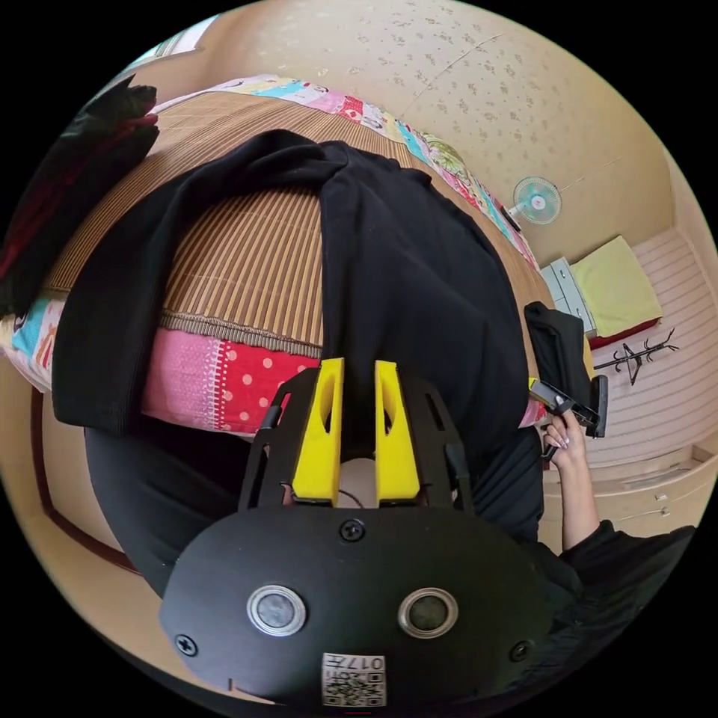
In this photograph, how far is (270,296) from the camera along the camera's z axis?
18.8 cm

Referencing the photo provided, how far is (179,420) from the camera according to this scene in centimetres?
14.8

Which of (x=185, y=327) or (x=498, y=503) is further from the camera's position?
(x=498, y=503)

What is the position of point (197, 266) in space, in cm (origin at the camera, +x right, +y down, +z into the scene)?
(-16.3, -9.9, 15.8)

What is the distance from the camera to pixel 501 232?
87.3 centimetres

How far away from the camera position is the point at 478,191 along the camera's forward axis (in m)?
0.99

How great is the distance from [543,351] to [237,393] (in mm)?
821

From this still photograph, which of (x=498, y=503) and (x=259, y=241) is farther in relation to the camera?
(x=498, y=503)

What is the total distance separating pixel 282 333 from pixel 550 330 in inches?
29.61

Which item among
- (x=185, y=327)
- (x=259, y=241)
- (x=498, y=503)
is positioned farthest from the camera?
(x=498, y=503)

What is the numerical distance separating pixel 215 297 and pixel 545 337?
84.1 cm

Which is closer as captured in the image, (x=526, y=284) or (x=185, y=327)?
(x=185, y=327)

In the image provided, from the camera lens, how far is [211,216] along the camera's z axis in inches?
6.83

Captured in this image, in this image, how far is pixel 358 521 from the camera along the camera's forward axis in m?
0.05

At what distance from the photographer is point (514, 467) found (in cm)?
42.2

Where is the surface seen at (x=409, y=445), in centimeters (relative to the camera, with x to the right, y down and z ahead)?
(1.8, 3.0, 7.6)

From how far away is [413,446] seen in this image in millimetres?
76

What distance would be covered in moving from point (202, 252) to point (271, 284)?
0.09 meters

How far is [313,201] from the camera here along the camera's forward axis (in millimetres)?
250

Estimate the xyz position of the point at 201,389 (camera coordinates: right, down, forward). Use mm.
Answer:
(-137, 20, 150)

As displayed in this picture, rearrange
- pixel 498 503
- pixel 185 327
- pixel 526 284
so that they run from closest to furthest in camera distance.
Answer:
1. pixel 185 327
2. pixel 498 503
3. pixel 526 284

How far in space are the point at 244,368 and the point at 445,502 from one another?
0.17 metres

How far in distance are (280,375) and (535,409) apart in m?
0.66
